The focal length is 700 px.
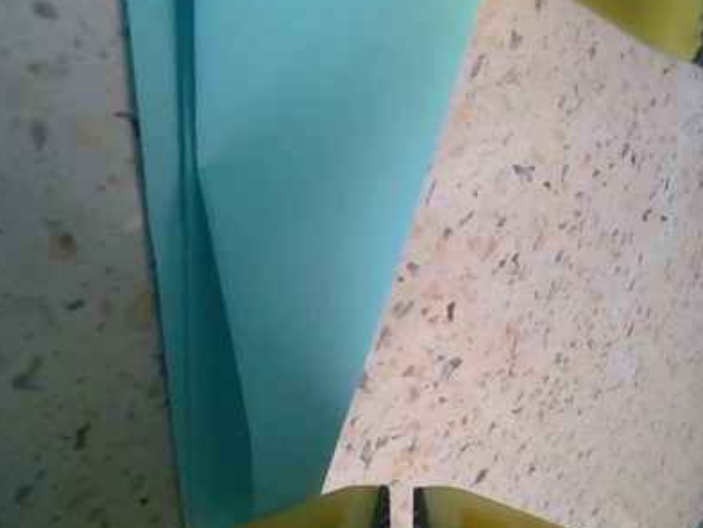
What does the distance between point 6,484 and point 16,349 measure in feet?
0.05

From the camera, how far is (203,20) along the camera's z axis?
0.213 ft

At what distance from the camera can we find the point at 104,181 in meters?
0.07

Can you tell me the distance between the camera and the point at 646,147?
146 mm

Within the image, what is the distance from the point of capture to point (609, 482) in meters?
0.21

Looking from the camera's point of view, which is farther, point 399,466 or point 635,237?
point 635,237

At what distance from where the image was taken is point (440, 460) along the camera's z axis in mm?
129

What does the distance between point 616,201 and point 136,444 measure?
10.9cm

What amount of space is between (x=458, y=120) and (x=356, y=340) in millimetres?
34

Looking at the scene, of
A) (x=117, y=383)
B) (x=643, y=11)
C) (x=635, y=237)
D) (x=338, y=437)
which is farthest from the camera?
(x=635, y=237)

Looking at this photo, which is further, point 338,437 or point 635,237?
point 635,237

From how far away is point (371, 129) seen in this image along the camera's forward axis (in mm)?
86

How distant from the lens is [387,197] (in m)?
0.09

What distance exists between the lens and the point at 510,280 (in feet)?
0.41

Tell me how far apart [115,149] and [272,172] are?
18 mm

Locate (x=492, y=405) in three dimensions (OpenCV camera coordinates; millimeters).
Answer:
(28, 28, 136)

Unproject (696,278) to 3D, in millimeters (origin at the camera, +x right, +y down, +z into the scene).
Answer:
(104, 4, 204)

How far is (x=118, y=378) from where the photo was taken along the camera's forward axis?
0.241 ft

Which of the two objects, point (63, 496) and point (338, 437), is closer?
point (63, 496)

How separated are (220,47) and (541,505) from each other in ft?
0.49

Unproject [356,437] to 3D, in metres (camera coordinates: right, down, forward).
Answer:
(0.001, 0.027, 0.107)

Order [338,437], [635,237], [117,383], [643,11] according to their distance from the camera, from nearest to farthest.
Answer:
[643,11] → [117,383] → [338,437] → [635,237]

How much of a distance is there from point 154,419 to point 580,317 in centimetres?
10.3
